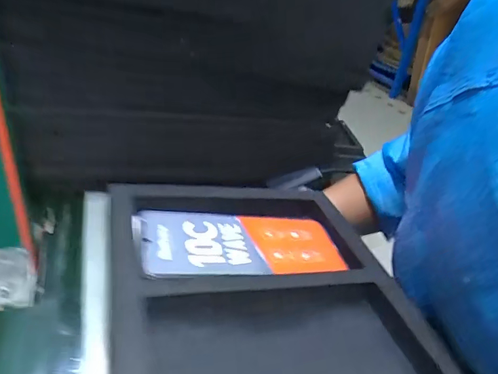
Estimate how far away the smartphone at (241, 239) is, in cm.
34.1
